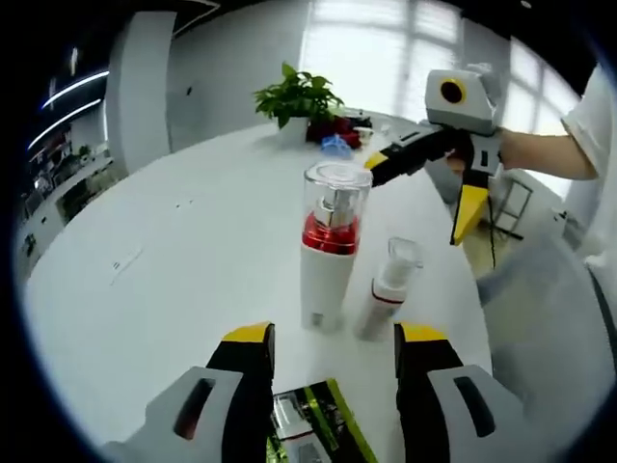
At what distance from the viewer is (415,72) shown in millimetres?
1458

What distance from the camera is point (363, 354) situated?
0.189 metres

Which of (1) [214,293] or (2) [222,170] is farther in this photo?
(2) [222,170]

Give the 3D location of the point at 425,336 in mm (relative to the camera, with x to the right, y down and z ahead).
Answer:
(48, 49, 85)

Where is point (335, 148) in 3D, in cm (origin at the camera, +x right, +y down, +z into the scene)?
(2.9, -33.2, 70.5)

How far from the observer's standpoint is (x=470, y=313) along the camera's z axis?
233 millimetres

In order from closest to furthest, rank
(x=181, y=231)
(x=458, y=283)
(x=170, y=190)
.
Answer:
(x=458, y=283)
(x=181, y=231)
(x=170, y=190)

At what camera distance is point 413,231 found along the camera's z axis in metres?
0.385

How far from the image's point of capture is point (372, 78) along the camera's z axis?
1616 mm

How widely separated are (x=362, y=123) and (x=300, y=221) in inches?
50.22

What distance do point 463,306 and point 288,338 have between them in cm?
24.7

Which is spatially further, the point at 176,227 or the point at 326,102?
the point at 326,102

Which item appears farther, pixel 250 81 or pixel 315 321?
pixel 250 81

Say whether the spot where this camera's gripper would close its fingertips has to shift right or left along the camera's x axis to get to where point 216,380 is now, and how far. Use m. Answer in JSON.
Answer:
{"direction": "left", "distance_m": 0.037}

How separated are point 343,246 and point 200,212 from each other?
1.182 ft

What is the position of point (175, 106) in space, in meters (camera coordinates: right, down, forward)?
(-2.297, -1.982, 1.938)

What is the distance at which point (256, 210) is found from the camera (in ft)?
1.247

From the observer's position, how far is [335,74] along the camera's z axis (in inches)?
65.19

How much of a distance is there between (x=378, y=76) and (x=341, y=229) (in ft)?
7.481

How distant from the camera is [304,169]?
1.928 feet

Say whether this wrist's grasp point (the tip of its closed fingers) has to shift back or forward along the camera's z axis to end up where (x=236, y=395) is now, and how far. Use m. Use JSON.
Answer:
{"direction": "back", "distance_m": 0.078}

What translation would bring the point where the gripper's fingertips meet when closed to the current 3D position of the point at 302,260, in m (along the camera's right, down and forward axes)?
(-0.016, -0.034, 0.021)

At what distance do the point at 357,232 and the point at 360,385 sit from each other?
0.149m

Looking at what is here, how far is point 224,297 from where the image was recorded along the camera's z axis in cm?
22.2

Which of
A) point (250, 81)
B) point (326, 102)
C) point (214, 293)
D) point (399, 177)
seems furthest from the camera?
point (250, 81)

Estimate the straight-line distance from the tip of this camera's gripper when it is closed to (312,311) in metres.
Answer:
0.054

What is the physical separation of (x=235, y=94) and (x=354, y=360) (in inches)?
110.24
